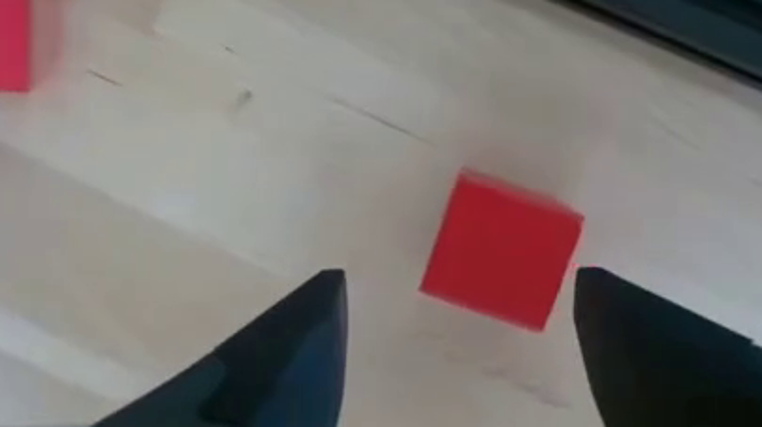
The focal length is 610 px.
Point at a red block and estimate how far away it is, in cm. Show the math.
Location: (508, 230)
Edge pixels: (441, 230), (564, 271)
Span in pixels = sqrt((564 - 441)^2 + (271 - 230)^2) = 130 px
Physical span: about 3.1 cm
Distance from the camera = focal length * physical span / span in pixels = 610 * 3.1 / 130 = 14.5 cm
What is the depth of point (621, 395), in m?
0.088
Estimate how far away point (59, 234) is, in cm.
18.6
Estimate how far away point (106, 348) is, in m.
0.188
